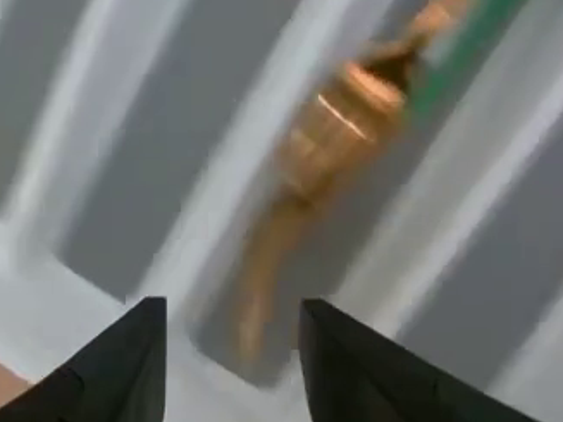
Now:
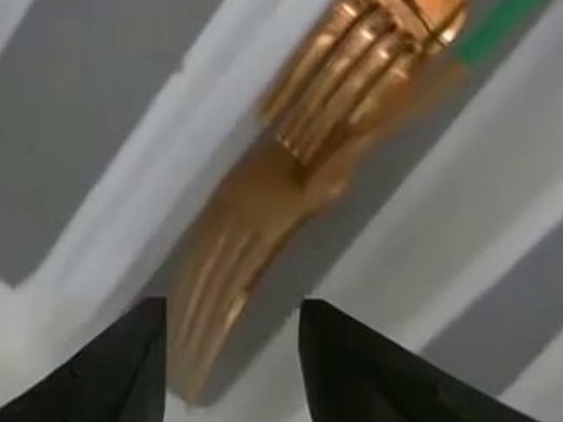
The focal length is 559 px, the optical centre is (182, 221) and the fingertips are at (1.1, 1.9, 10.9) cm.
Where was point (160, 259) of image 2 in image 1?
[223, 265]
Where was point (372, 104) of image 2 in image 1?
[346, 157]
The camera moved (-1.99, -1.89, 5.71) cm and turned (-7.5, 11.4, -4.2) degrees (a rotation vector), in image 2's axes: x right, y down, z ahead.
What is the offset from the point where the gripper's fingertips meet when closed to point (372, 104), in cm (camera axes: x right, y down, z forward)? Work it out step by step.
In image 1: (346, 157)
Lens distortion: small
Corrected for the turn = (346, 157) rotated by (7.5, -11.4, 4.2) degrees = (239, 93)
Parallax in x = 239 − 372 = -133 px
Pixels from centre = 239 − 182 = 57 px
Depth = (focal length × move right − pixels from centre × move ahead) ÷ parallax = (559 × (-1.99) − 57 × 5.71) ÷ (-133) = (-1112.41 − 325.47) ÷ (-133) = -1437.88 ÷ (-133) = 10.8 cm
Right of the camera = (x − centre x) × depth ÷ focal length = (372 − 182) × 10.8 ÷ 559 = 3.7 cm
Down from the camera = (y − centre y) × depth ÷ focal length = (104 − 221) × 10.8 ÷ 559 = -2.3 cm
From the fingertips = (right, down, depth) − fingertips = (3.7, -2.3, 10.8) − (1.1, 1.9, 10.9) = (2.6, -4.2, -0.1) cm
Would the fingertips close on that exact spot? no
